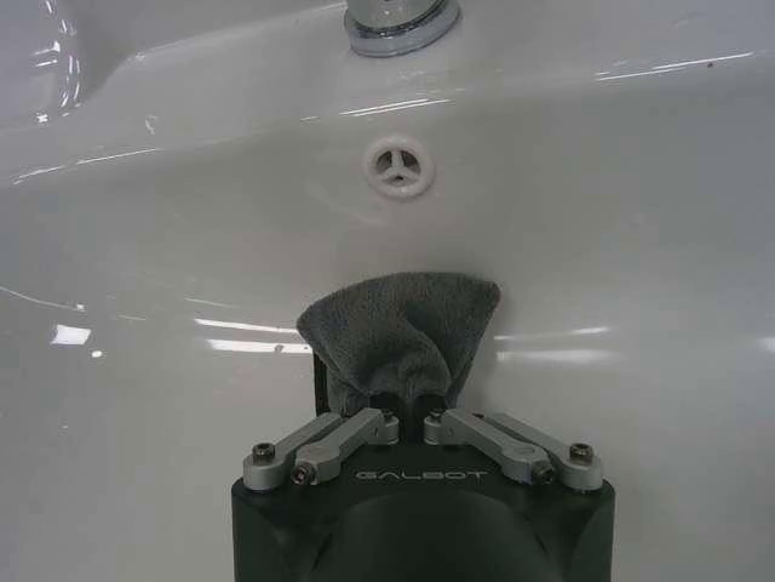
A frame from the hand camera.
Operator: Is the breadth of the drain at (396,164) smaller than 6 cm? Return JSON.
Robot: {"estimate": true}
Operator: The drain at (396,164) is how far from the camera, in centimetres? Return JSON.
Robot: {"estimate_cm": 17.1}
